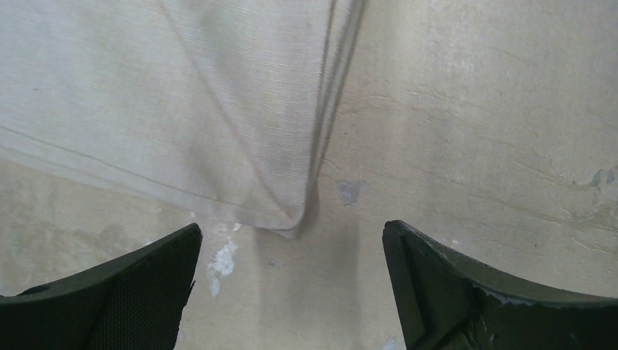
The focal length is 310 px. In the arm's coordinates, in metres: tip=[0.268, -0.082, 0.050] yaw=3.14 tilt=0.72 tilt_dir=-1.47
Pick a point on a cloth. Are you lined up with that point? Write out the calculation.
Cloth: pixel (168, 96)
Where the gripper would land if lowered straight down: (307, 211)
Gap right in the picture ≈ -0.082 m
Gap up in the picture ≈ 0.069 m
Picture right, in the arm's axes = (cos(yaw), sin(yaw)) = (cos(3.14), sin(3.14)) = (-1.000, 0.002)
Picture up, in the arm's axes = (-sin(yaw), cos(yaw)) = (-0.002, -1.000)
Move = gap right × picture right + gap up × picture up = -0.082 × (-1.000, 0.002) + 0.069 × (-0.002, -1.000) = (0.082, -0.069) m
Target = tip + move = (0.268, -0.082) + (0.082, -0.069) = (0.350, -0.151) m
Distance to move = √(0.082² + (-0.069)²) = 0.107 m
Lined up (within 0.02 m)? 0.107 ≥ 0.02, so no
